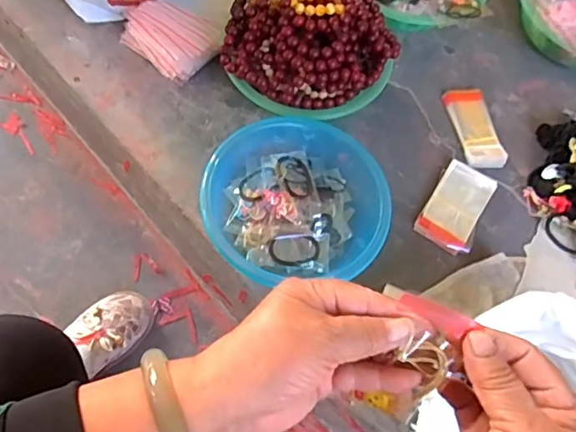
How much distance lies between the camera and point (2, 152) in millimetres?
873

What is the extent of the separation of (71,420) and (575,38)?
857 mm

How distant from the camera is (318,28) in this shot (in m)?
0.667

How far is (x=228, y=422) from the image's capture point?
10.46 inches

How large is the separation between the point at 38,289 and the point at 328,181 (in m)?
0.490

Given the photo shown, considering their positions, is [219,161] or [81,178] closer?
[219,161]

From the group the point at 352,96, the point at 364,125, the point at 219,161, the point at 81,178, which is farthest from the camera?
the point at 81,178

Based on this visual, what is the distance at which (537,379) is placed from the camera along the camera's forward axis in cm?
30.0

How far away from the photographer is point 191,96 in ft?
2.493

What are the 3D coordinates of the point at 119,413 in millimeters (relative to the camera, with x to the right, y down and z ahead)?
(-86, 101, 255)

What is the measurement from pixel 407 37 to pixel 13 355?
0.762 m

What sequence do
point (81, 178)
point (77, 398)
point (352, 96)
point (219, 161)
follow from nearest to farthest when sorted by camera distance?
point (77, 398) → point (219, 161) → point (352, 96) → point (81, 178)

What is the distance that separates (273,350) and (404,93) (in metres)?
0.631

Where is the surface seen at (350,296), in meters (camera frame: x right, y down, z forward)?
(0.034, 0.046, 0.308)

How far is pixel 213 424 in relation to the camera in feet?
0.859

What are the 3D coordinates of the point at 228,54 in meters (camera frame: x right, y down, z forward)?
(-0.082, -0.219, 0.691)

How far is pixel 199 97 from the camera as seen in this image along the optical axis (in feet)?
2.501

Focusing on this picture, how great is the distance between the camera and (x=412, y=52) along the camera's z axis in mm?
855

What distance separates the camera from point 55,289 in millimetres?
790

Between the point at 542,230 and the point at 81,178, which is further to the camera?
the point at 81,178

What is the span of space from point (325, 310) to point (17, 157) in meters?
0.782

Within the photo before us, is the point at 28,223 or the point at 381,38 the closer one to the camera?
the point at 381,38

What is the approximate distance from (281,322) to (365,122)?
0.568 meters
